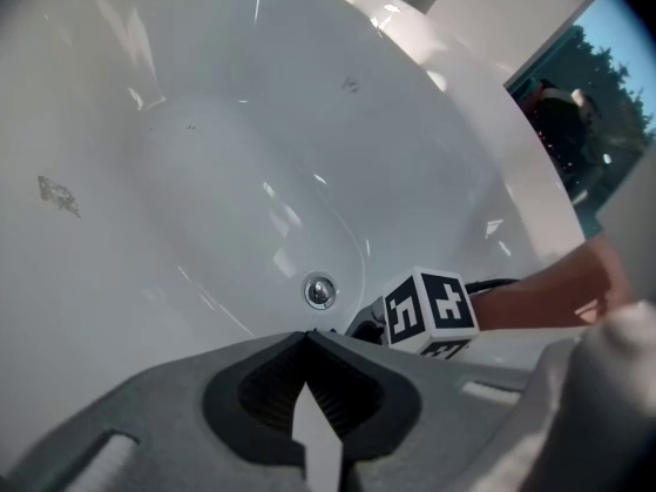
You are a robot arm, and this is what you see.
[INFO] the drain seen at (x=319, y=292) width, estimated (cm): 6.9
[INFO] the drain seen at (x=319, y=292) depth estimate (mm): 369
